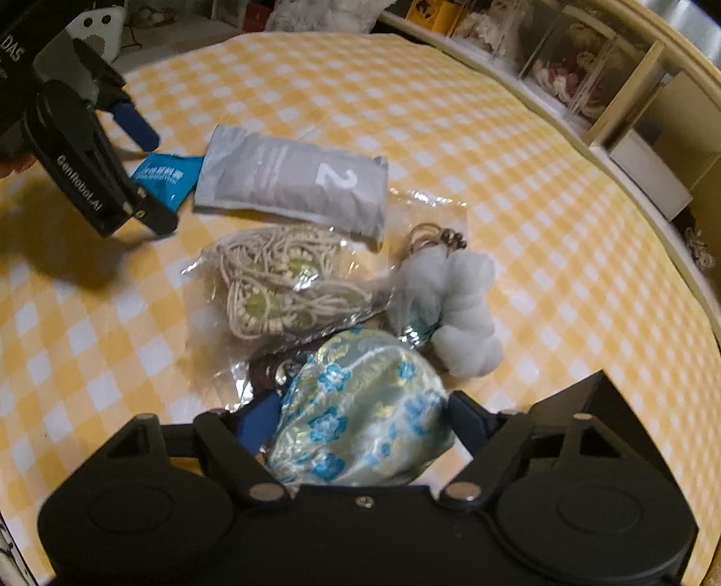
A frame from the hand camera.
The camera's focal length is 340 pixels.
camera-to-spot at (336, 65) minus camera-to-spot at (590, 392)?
Around 19.1cm.
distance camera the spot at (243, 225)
Around 21.8cm.
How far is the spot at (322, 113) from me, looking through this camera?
Around 29.1cm.
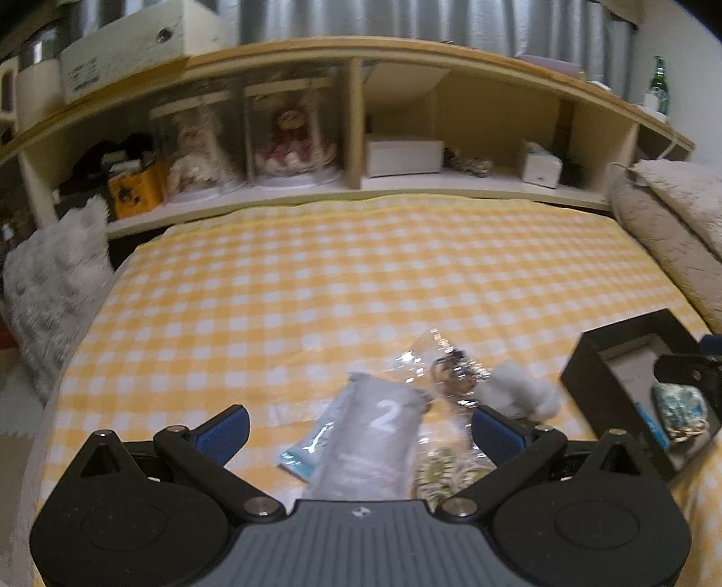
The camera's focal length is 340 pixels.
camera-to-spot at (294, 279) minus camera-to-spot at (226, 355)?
Around 9.3cm.
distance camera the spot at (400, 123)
Around 69.8cm.
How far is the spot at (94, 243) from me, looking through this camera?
Around 45.7cm.
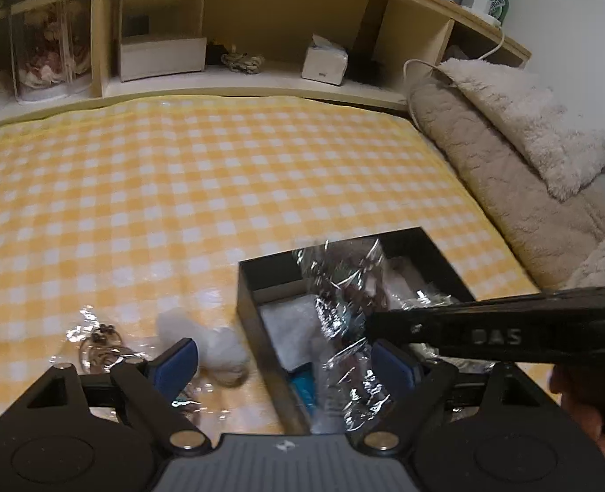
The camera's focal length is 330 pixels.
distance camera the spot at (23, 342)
Around 20.7cm.
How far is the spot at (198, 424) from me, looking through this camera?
Around 22.1cm.
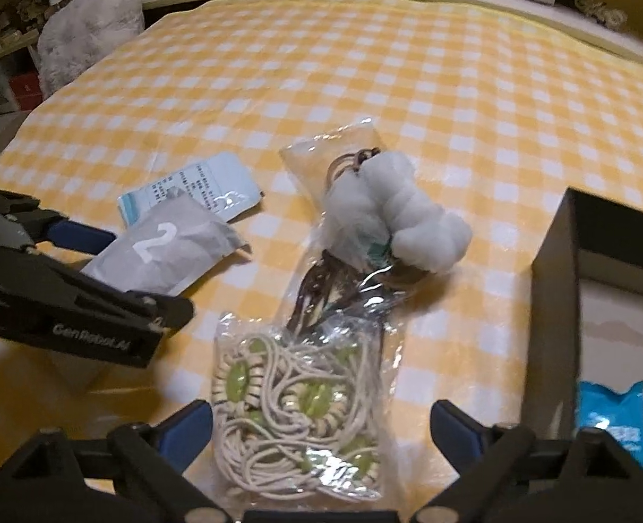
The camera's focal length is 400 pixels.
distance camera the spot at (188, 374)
Around 20.3cm.
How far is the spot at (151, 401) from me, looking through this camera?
Around 19.4cm.
